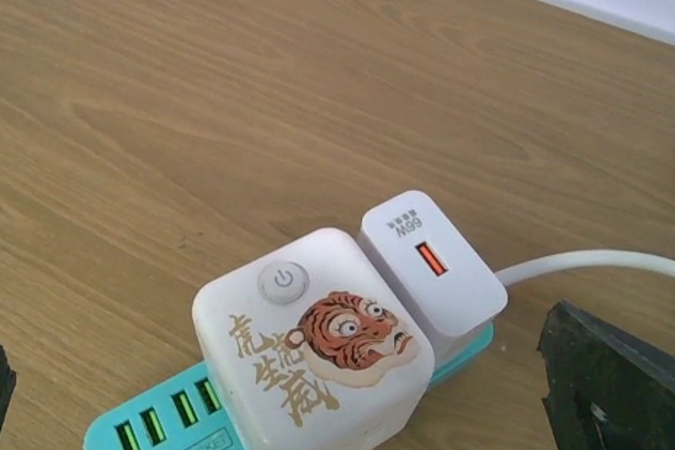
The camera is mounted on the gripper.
[request] The teal socket strip at pixel (168, 443) stays put; if you carried the white socket block at pixel (319, 360) there, would you move it right or left across the image?
(1) left
(2) right
[reply] 1
[request] To head to the teal socket strip at pixel (168, 443), should the white socket block at pixel (319, 360) move down or up in the image?
(1) down
(2) up
[reply] 1
